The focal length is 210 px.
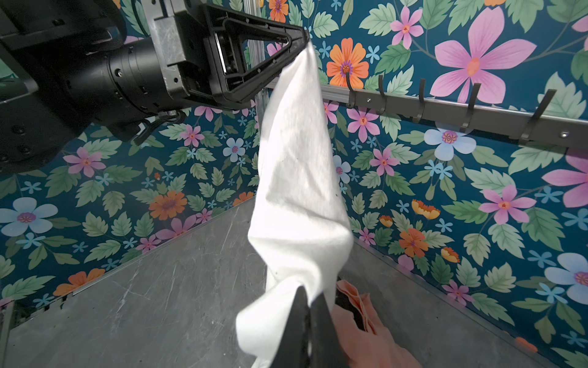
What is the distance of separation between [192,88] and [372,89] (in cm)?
41.7

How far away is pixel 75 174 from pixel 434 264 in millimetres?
894

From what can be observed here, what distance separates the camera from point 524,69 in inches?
11.90

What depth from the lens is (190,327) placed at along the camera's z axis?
0.44 meters

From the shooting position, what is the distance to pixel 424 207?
488 mm

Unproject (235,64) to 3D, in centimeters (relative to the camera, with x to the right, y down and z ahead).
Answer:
(-6.1, -8.9, 17.3)

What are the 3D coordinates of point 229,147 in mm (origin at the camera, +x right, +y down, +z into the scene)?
(-285, -102, 757)

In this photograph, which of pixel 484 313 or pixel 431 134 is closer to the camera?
pixel 431 134

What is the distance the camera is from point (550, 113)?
0.30 metres

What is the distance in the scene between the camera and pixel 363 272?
54.7 centimetres

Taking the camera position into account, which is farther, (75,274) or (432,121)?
(75,274)

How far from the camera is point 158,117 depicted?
0.617 ft

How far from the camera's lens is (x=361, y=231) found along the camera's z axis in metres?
0.65

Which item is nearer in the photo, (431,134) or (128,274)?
(431,134)

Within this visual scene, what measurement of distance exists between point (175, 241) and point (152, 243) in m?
0.10

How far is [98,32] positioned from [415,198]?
0.56 meters

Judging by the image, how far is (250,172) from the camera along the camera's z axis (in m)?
0.86
